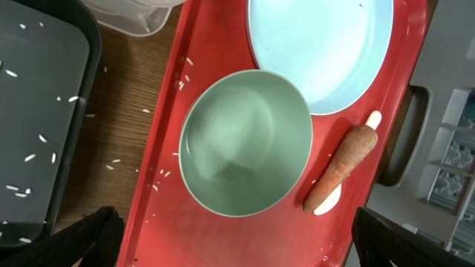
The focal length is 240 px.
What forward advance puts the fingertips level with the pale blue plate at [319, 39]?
0.199 m
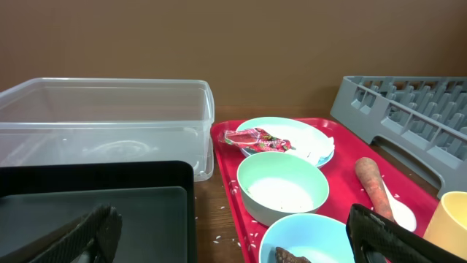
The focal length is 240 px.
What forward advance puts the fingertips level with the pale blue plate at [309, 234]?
0.117 m
